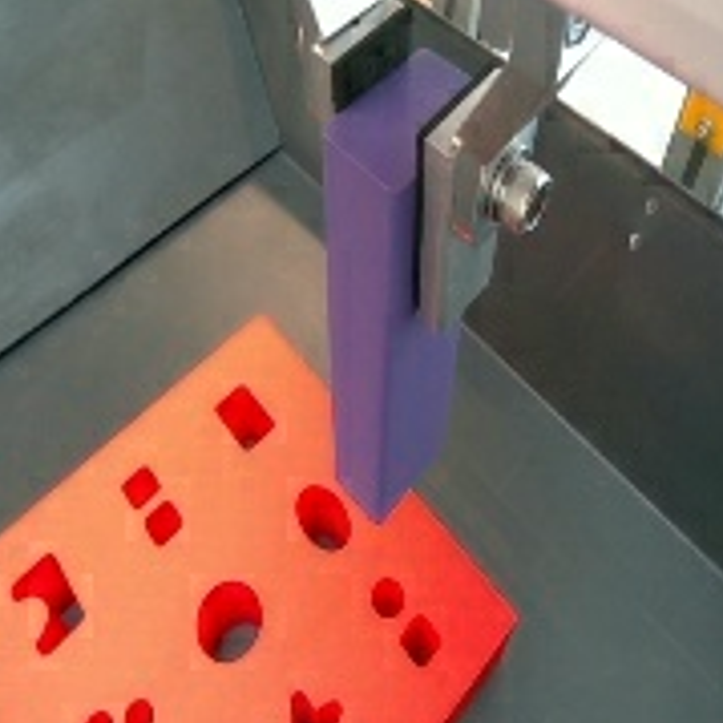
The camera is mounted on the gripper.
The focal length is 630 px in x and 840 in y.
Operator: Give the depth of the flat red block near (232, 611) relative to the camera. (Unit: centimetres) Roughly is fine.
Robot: 37 cm
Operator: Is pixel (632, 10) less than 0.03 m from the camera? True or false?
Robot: false
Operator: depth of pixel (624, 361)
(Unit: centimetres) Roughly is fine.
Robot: 41 cm
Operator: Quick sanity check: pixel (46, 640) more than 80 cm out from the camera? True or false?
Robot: false
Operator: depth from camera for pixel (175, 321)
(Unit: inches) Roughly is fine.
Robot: 20 in
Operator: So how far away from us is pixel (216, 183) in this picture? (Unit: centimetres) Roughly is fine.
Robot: 56 cm
